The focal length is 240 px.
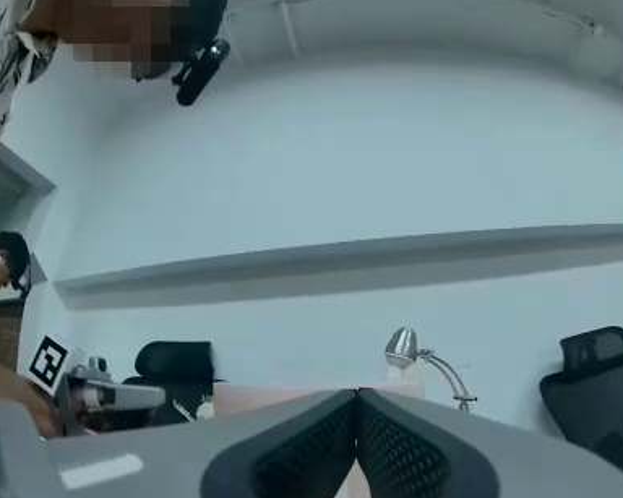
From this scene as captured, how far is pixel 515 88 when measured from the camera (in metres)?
1.105

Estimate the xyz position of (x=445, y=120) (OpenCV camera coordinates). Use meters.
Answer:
(0.647, -0.669, 1.061)

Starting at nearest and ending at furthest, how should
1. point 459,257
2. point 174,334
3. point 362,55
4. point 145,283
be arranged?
point 459,257 → point 174,334 → point 145,283 → point 362,55

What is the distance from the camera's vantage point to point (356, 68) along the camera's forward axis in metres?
1.386

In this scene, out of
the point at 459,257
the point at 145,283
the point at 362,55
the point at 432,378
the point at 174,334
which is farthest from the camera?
the point at 362,55

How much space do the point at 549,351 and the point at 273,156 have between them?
150.0cm

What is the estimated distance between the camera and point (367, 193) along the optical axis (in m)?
0.959

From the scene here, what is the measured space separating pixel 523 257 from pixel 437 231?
479 mm

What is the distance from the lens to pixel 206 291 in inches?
43.63

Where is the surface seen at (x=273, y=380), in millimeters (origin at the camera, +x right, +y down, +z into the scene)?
(-161, 499, 877)

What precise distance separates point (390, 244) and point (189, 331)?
94.7 cm

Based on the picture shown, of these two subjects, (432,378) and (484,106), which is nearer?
(432,378)

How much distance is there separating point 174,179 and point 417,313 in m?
1.366

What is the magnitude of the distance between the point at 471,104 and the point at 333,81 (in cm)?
81.1

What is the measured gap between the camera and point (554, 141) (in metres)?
0.886

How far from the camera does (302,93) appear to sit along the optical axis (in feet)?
4.446

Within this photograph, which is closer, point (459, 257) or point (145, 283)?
point (459, 257)

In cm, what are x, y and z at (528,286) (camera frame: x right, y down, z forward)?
(90.9, 14.4, 78.4)

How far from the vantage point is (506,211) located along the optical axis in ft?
2.598

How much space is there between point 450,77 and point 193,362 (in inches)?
79.82

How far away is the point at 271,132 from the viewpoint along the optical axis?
1246mm

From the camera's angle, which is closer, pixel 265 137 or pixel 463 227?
pixel 463 227

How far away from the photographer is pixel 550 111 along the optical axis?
98.2 cm
